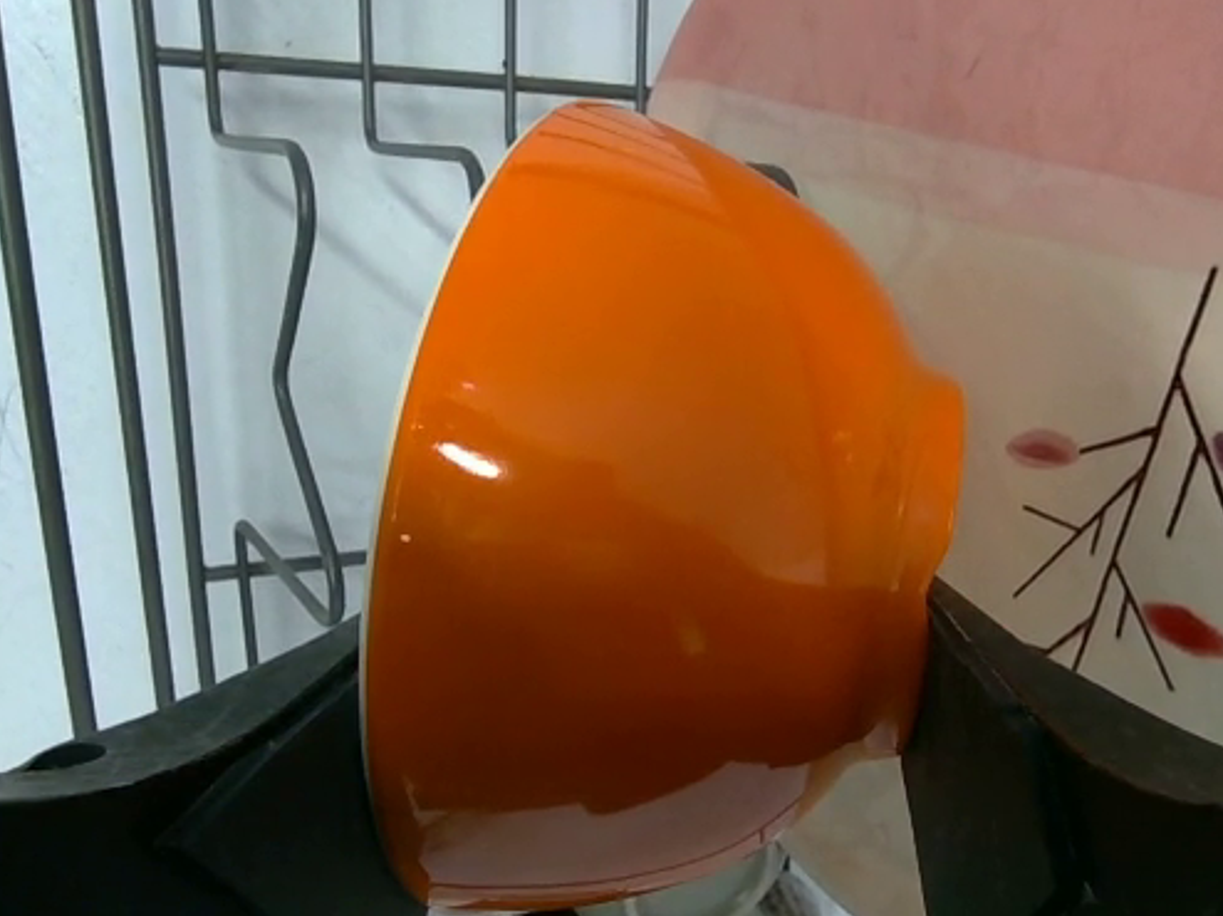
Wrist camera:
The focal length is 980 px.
Operator: What distance separates the orange bowl seen at (672, 488) from the camera, in mm?
Robot: 97 mm.
Operator: real length of the orange bowl seen at (672, 488), in mm?
Robot: About 90 mm.
